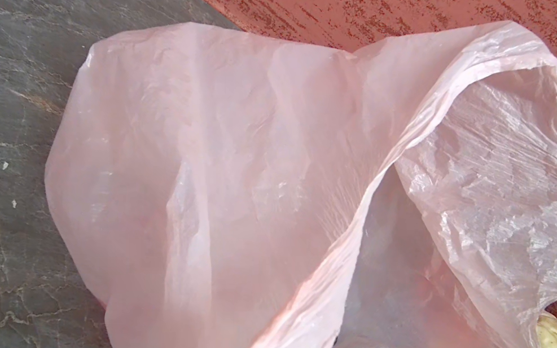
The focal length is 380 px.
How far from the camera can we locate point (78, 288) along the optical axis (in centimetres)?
24.7

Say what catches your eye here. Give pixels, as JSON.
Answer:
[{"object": "pale pink plastic bag", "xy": [250, 170]}]

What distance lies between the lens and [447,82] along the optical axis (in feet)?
0.56

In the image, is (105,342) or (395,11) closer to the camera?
(105,342)

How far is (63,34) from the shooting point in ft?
1.13

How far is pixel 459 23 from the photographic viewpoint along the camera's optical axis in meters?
0.59

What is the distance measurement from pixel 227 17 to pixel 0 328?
479 millimetres

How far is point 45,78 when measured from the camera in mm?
309

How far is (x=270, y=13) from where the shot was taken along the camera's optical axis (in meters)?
0.58

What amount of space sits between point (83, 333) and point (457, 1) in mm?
592

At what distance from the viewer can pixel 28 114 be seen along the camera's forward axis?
0.28m

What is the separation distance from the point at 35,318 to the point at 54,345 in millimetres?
20

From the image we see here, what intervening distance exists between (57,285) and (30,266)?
21 mm

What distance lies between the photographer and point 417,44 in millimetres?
202

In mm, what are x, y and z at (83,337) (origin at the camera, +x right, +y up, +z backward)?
(-129, -101, -236)

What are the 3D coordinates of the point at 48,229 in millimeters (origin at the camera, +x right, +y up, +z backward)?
(-165, -37, -252)
